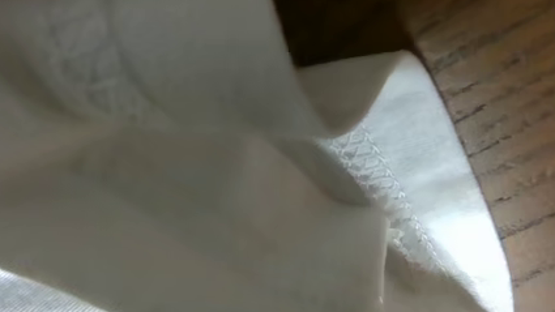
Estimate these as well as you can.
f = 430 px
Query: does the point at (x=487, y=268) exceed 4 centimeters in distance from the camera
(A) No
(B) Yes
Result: (B)
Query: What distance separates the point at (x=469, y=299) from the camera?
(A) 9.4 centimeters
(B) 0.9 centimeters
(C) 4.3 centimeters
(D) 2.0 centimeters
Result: (A)
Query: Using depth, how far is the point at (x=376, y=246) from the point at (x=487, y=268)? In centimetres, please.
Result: 2.8 centimeters
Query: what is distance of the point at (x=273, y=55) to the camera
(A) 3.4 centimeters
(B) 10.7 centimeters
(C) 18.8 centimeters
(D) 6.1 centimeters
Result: (D)
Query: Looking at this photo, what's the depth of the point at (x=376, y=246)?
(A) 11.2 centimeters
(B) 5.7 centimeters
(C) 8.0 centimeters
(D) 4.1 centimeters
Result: (C)
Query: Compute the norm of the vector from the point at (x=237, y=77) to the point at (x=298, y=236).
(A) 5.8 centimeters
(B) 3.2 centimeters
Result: (B)
